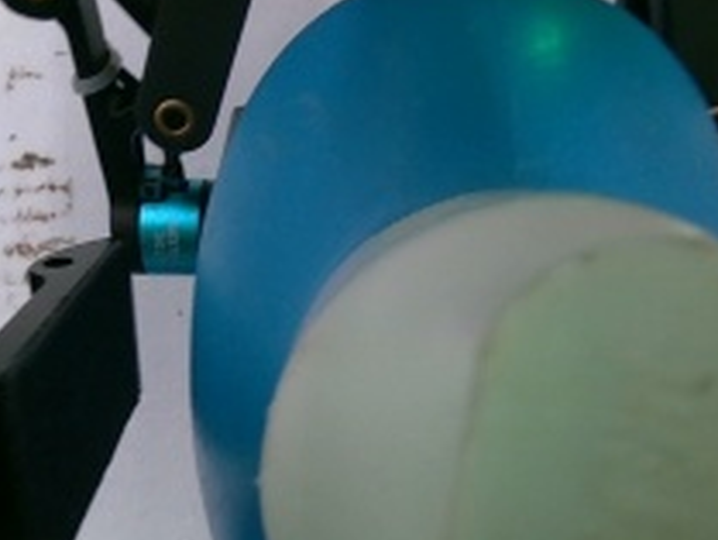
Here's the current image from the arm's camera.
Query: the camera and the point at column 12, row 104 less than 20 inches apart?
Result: Yes
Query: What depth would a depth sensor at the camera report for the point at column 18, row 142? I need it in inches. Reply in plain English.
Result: The point at column 18, row 142 sits about 11.3 inches away.
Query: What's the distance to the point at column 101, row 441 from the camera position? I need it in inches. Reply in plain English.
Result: About 3.5 inches from the camera.
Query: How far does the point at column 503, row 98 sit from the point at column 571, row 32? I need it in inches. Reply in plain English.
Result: About 0.4 inches, straight-line.
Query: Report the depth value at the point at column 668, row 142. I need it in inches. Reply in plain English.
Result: 2.7 inches from the camera.
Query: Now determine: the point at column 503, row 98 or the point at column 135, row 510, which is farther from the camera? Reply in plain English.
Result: It's the point at column 135, row 510.
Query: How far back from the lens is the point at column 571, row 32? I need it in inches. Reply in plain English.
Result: Maybe 2.8 inches.
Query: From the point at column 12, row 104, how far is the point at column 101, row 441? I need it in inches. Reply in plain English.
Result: 9.4 inches or so.
